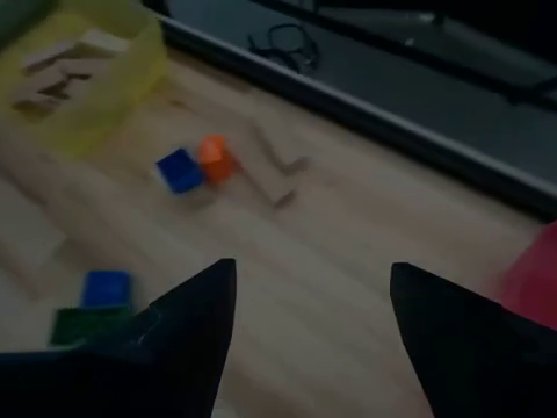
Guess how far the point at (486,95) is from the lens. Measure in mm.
1433 mm

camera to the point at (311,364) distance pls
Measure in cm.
29.9 cm

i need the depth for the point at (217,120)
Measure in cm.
42.4 cm

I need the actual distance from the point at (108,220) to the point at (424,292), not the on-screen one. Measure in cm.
35.9 cm

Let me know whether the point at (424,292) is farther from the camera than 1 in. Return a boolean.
true

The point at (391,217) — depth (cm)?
34.7 cm

